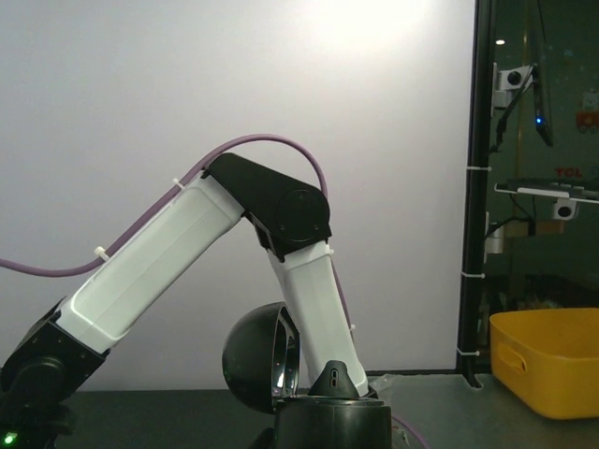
Please verify whether the lens is less than 200mm from the point at x=308, y=331. True or false?
=> false
How far is the point at x=38, y=241 to the point at x=104, y=385 (millimetres)?
=> around 306mm
Depth estimate for the point at x=38, y=241, please. [millimetres]
=> around 793mm
Tell me the distance from the camera to the point at x=316, y=42. [millimetres]
=> around 741mm
